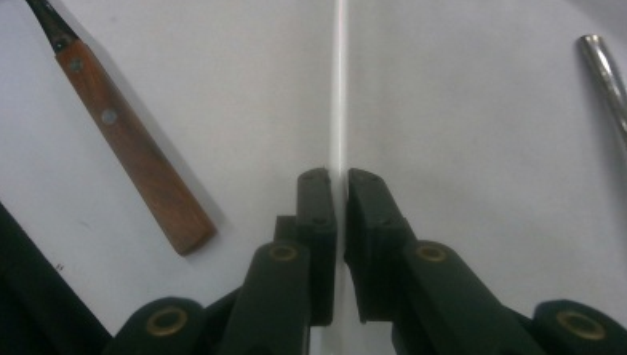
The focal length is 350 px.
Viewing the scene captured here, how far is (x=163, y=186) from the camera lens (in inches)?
5.06

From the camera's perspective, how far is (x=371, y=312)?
0.227 ft

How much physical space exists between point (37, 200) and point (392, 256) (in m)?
0.151

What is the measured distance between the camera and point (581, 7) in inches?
5.35

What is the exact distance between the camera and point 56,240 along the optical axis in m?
0.140

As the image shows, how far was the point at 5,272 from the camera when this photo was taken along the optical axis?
5.52 inches

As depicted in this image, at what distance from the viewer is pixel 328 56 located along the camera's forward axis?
14.0 cm

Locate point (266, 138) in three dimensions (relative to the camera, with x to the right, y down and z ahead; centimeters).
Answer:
(-1.9, -1.6, 13.9)

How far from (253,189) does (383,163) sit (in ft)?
0.170

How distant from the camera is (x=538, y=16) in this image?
0.448 feet

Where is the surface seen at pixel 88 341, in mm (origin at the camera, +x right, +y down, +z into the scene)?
(-89, 65, 136)

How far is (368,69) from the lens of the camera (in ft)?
0.456

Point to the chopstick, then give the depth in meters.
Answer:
(338, 77), 0.140 meters

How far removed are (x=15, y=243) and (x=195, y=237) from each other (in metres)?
0.082

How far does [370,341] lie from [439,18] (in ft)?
0.413
